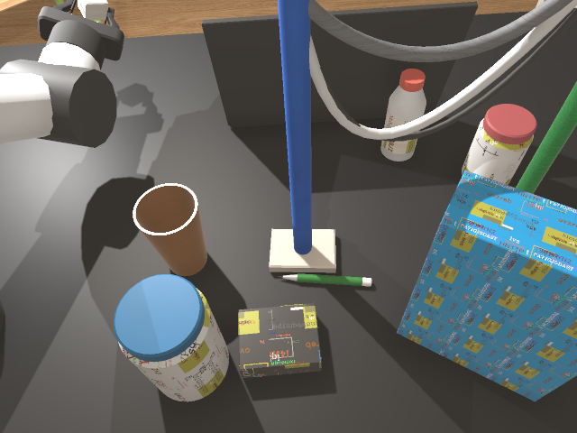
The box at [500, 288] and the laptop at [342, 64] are 368 millimeters apart.
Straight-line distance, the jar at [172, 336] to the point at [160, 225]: 199 millimeters.
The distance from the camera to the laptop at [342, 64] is 597 millimeters.
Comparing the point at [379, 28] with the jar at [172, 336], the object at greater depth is the point at [379, 28].
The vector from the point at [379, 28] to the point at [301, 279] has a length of 317 millimeters.
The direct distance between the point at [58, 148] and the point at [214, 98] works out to 258 millimeters.
